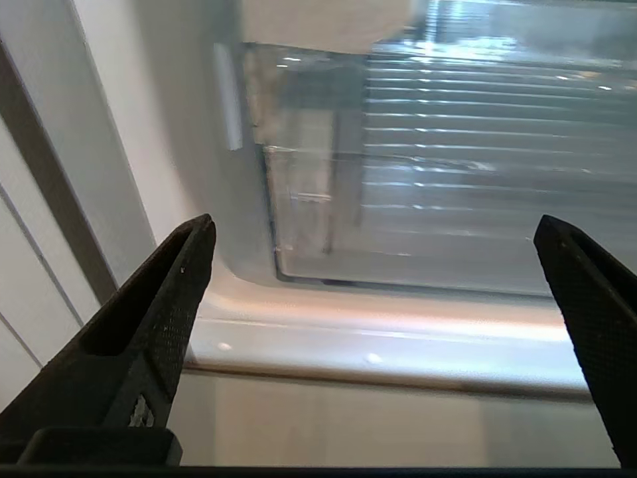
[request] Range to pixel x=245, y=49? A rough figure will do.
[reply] Roughly 6 inches from the viewpoint.
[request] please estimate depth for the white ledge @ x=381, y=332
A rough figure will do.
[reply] The camera is 9 inches from the white ledge @ x=381, y=332.
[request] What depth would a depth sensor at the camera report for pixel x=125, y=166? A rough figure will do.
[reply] Looks like 7 inches.
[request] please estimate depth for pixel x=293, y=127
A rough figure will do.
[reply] Around 6 inches.
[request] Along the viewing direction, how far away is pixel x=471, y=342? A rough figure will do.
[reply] 9 inches from the camera.
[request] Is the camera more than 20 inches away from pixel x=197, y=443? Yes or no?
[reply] No
